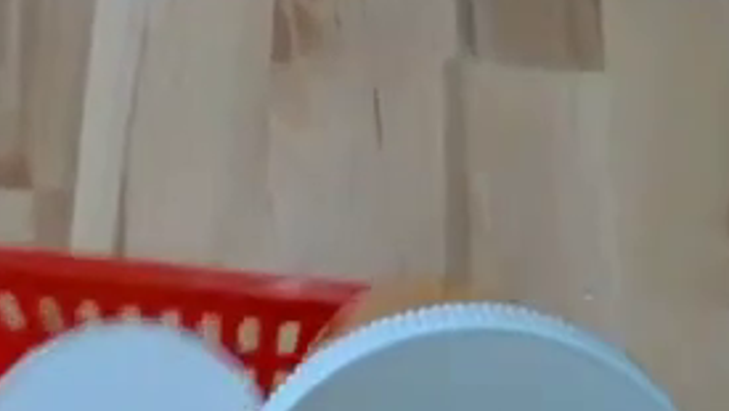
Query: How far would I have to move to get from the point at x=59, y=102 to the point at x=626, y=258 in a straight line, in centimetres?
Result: Approximately 14.4 centimetres
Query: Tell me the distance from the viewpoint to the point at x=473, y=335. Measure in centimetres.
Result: Approximately 7.2 centimetres
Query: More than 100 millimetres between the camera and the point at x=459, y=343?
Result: No
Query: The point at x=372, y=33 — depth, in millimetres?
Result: Approximately 229 millimetres
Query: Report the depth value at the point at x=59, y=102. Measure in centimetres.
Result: Approximately 21.1 centimetres
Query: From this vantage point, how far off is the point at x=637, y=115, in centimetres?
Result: Approximately 22.9 centimetres
